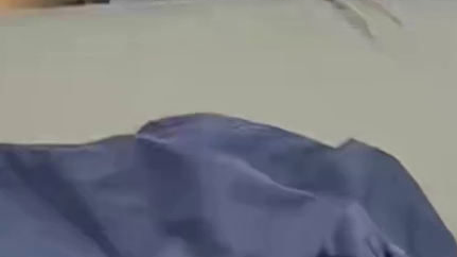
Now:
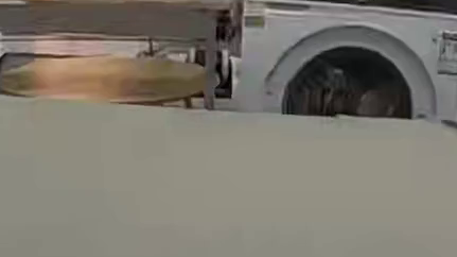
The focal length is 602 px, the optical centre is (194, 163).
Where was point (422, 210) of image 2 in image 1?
[254, 70]
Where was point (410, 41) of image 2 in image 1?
out of view
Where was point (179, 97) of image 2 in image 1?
[58, 5]
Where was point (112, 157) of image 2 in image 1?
out of view
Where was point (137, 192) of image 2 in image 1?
out of view
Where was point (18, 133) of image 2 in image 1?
out of view
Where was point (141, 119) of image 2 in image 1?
out of view
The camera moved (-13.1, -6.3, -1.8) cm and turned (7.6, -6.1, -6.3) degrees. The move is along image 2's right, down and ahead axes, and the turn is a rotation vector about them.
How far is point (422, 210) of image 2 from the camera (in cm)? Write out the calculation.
In image 1: (254, 70)
Lens distortion: too large to triangulate
Depth ≈ 71.2 cm
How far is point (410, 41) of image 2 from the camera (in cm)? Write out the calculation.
In image 1: out of view, so can't triangulate
Depth ≈ 146.0 cm
